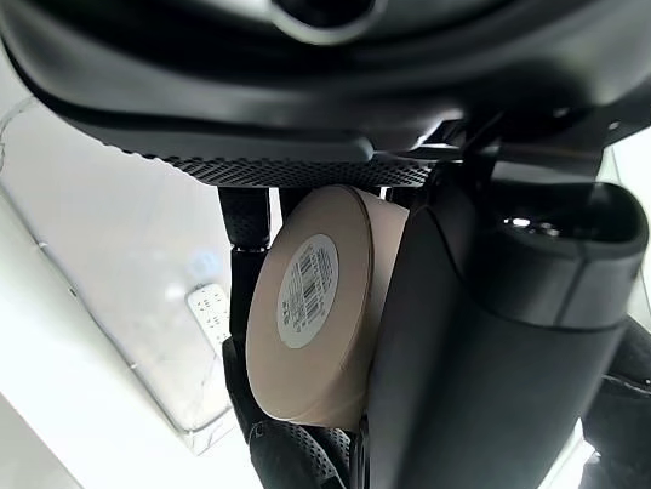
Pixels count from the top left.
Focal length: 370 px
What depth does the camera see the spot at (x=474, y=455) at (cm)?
Looks like 6.6 cm.
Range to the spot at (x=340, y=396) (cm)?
Roughly 8.3 cm.
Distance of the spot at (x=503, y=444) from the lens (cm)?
About 6.4 cm.
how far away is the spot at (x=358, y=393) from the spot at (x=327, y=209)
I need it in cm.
Roughly 4.7 cm.
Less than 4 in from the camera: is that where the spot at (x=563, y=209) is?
yep
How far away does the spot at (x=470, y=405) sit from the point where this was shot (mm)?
61 mm, roughly.
